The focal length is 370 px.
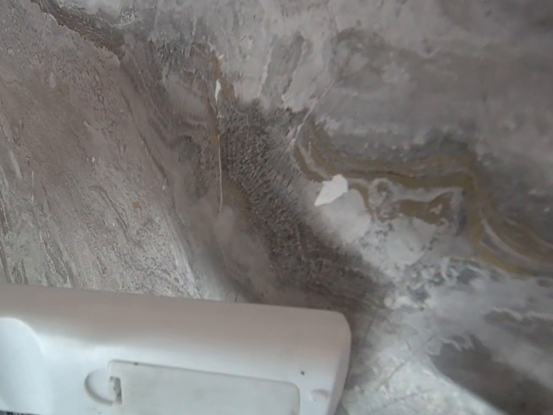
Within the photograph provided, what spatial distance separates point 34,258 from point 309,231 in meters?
0.286

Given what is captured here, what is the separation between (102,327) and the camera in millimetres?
100

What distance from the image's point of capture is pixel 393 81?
4.59 inches

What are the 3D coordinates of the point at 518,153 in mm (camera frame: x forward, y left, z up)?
(103, -55, 11)

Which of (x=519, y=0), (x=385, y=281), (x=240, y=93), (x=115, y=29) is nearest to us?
(x=519, y=0)

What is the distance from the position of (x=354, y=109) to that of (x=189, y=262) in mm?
98

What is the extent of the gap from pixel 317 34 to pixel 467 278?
0.266 ft

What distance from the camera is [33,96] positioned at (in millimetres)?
255

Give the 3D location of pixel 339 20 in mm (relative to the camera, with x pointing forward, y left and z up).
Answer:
(123, -17, 53)

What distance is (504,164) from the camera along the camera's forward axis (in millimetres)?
105

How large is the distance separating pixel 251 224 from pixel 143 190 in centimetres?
7.4

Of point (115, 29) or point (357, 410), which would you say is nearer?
point (357, 410)

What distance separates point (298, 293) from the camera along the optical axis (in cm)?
14.1

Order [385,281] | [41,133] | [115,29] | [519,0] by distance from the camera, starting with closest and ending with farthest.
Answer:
[519,0]
[385,281]
[115,29]
[41,133]

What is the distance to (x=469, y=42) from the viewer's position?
0.349ft

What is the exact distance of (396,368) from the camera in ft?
0.406

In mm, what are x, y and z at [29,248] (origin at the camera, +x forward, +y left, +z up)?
(299, 233, -35)

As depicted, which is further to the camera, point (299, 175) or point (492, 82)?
point (299, 175)

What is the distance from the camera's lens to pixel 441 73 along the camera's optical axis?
110mm

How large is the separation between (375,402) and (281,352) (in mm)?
44

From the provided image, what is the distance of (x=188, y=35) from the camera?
15.7 cm

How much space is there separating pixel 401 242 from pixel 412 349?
0.031m
